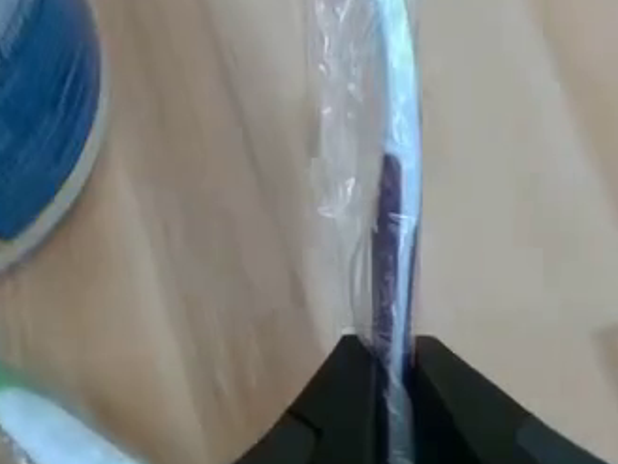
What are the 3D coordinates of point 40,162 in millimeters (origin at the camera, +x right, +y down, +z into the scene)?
(-57, -15, 132)

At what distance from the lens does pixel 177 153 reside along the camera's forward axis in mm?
166

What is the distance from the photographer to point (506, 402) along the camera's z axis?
76 millimetres

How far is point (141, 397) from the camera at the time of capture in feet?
0.495

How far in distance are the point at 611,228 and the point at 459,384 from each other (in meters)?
0.118

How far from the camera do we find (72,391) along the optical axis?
0.149 m

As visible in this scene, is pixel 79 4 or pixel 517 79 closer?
pixel 79 4

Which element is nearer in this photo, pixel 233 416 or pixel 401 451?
pixel 401 451

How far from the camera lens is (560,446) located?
64 millimetres

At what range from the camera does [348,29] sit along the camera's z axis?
0.178 m

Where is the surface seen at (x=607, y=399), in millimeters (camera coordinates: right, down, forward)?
(83, 46, 164)

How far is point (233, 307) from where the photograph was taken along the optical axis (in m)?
0.158

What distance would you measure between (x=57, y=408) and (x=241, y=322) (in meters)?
0.048

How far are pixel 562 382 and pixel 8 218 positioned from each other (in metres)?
0.144

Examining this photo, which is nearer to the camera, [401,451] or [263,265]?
[401,451]

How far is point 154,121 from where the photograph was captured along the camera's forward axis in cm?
16.7

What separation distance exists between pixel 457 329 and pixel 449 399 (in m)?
0.090

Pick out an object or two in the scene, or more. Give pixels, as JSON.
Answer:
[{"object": "blue toothbrush", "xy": [387, 141]}]
